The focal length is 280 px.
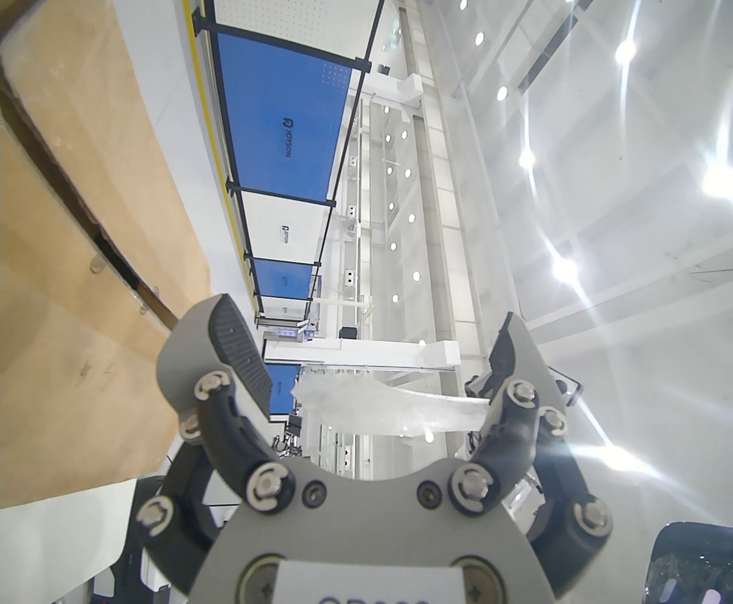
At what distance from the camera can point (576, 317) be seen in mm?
4502

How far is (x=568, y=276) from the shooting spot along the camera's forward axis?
4.59 metres

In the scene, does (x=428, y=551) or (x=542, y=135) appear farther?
(x=542, y=135)

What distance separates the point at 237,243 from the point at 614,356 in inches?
221.61

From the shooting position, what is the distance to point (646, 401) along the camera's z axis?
357.5 centimetres

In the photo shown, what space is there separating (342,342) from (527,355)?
628.0 cm

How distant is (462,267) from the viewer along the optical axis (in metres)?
6.56

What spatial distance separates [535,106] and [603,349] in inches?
191.35

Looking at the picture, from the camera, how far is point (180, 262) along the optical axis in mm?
239

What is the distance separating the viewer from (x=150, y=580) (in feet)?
3.44

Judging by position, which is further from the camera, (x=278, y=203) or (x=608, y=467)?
(x=608, y=467)

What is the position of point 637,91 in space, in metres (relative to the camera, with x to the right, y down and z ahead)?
(4.017, -3.236, 3.713)

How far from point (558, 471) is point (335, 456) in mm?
8461

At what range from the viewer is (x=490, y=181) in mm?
6201

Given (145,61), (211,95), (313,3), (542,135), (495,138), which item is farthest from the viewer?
(495,138)

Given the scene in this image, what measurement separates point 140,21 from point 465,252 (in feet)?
21.27

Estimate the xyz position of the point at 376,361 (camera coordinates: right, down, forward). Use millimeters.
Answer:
(41, 1330, 6125)

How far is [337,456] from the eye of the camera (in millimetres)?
7346

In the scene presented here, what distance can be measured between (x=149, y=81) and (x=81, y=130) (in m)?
1.85

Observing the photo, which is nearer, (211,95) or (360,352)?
(211,95)

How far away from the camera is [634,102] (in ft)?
12.32

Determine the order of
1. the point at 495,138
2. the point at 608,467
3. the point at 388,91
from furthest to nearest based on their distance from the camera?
the point at 388,91 > the point at 495,138 > the point at 608,467

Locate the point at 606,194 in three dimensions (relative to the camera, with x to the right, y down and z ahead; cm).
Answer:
(366.8, -171.2, 414.2)
